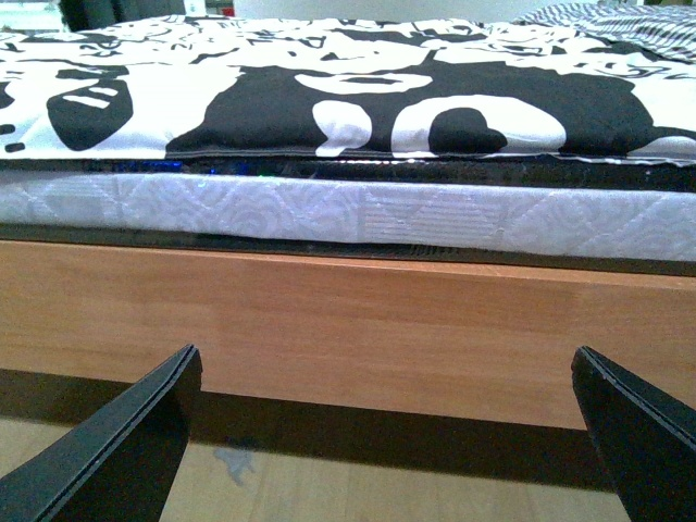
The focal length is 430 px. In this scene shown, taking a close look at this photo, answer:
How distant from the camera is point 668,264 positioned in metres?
0.30

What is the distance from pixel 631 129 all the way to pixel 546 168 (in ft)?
0.18

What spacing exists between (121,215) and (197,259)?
0.07 m

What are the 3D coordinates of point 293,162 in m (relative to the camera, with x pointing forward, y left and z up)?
(0.307, 0.039, 0.073)

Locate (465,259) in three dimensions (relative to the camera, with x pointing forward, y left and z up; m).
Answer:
(0.321, -0.087, 0.005)

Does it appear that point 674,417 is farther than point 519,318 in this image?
No

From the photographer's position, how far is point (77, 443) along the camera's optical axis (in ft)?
0.22

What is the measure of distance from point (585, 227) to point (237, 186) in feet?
0.82

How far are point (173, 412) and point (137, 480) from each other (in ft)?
0.04

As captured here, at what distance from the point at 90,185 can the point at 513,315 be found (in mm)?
335

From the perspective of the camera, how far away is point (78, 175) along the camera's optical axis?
12.94 inches

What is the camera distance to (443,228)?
31.3 centimetres

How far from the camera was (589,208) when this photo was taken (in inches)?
11.51

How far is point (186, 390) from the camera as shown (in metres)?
0.09

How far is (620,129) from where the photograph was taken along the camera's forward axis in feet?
0.90

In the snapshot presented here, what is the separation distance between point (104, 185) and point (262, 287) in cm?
14.4

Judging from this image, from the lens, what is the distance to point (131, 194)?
0.33 metres

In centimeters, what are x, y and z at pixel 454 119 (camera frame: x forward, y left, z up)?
(28.6, -7.0, 9.7)

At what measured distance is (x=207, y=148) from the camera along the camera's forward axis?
31.1cm

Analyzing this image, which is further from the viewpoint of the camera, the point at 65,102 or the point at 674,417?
the point at 65,102

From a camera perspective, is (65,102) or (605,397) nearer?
(605,397)
